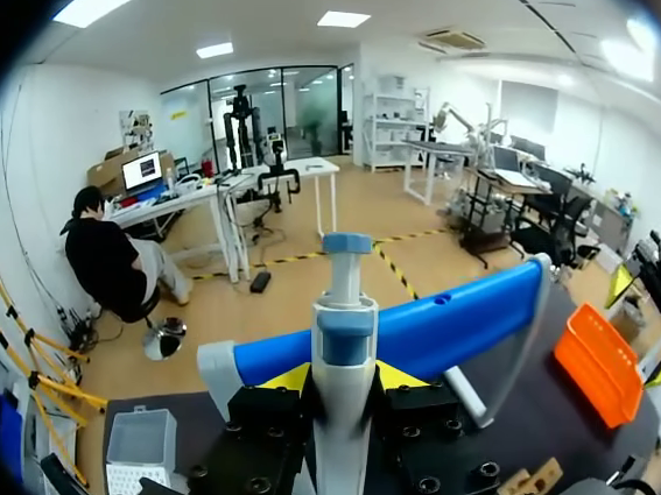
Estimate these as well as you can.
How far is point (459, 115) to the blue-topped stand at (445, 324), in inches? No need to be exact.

About 106 inches

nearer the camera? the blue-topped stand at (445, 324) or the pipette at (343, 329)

The pipette

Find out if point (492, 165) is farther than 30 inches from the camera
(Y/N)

Y

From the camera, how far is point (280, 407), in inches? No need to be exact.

About 3 inches

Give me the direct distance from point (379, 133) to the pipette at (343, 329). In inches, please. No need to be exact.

About 180 inches

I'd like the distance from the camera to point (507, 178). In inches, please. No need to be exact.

About 62 inches

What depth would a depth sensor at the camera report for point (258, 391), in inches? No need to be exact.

About 3 inches

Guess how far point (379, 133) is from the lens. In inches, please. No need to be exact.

About 160 inches

